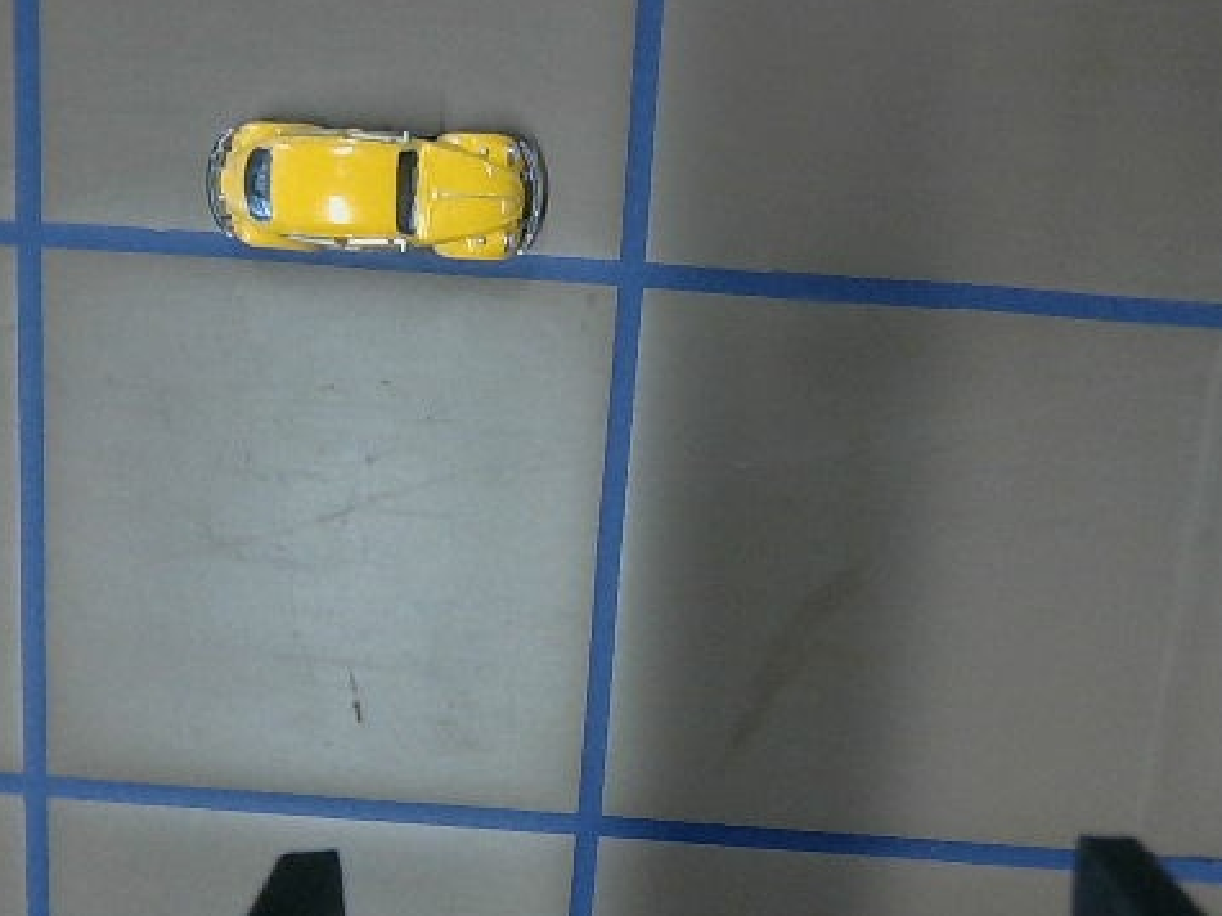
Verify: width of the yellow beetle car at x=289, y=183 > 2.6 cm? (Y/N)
Y
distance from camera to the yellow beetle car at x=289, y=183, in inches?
17.0
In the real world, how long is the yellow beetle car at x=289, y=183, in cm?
12.8
